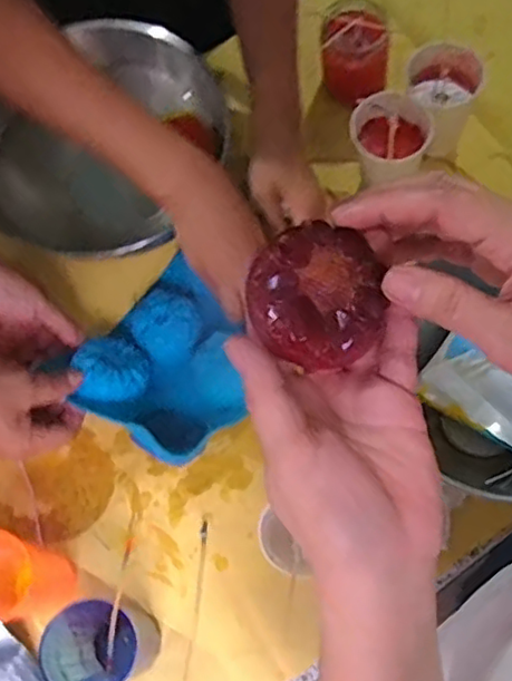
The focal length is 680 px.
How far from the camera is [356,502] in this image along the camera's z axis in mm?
271

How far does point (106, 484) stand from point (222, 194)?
27.6 cm

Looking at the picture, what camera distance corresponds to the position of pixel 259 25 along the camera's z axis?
2.043ft

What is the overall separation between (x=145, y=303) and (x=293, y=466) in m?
0.426

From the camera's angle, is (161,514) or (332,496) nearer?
(332,496)

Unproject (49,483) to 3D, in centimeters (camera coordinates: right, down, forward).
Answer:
(-18.4, 13.2, 63.8)

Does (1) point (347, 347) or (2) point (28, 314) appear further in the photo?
(2) point (28, 314)

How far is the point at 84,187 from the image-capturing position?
26.95 inches

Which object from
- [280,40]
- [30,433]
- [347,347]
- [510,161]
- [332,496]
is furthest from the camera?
[510,161]

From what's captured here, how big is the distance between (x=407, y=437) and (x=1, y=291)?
1.316ft

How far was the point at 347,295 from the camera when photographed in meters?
0.300

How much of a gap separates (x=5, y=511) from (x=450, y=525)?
0.396 m

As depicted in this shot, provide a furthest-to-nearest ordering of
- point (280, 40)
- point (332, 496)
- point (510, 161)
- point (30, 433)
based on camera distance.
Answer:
point (510, 161)
point (280, 40)
point (30, 433)
point (332, 496)

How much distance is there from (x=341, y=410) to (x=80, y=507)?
1.277 ft

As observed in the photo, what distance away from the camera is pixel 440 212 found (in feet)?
0.939

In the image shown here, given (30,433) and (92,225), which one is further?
(92,225)

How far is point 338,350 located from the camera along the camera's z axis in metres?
0.298

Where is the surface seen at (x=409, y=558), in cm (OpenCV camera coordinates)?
(6.6, 9.4, 27.8)

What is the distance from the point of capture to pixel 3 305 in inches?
23.31

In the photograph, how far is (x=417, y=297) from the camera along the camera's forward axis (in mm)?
294

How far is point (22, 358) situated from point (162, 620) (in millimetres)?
263

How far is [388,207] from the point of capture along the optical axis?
0.973 feet

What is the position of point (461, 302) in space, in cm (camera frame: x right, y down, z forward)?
(8.8, -1.6, 28.7)
